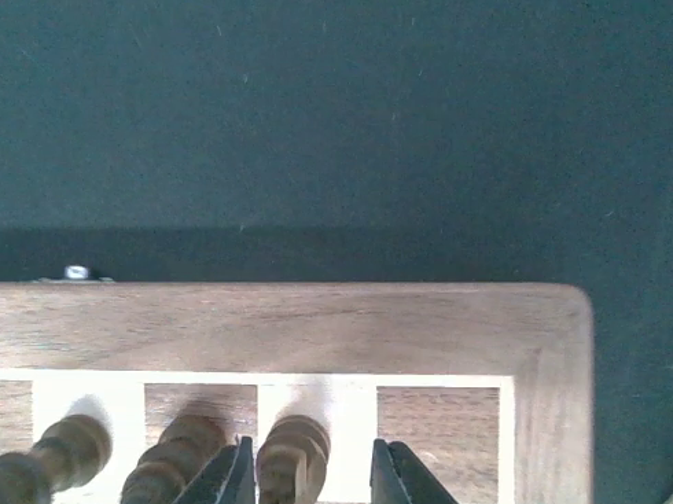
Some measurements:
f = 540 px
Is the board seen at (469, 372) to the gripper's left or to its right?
Right.

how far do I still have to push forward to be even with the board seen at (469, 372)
About 4.1 centimetres.

